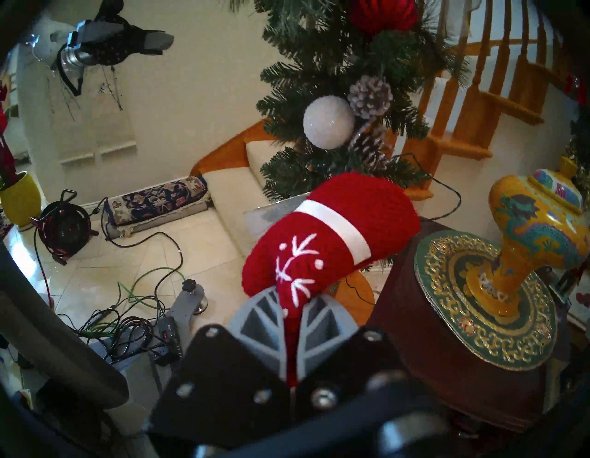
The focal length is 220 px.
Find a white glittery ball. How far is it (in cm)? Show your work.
Position in the image: (329, 121)
Endpoints: (312, 102), (345, 141)
Span in the image = √((345 - 312)² + (141 - 102)²) = 51 px
True span ≈ 6.6 cm
Depth = focal length × true span / span in the image = 220 × 6.6 / 51 = 28.5 cm
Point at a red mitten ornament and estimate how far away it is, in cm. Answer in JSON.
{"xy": [323, 237], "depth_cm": 9.5}
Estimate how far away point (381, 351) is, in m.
0.07
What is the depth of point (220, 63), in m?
1.30
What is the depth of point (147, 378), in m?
0.59
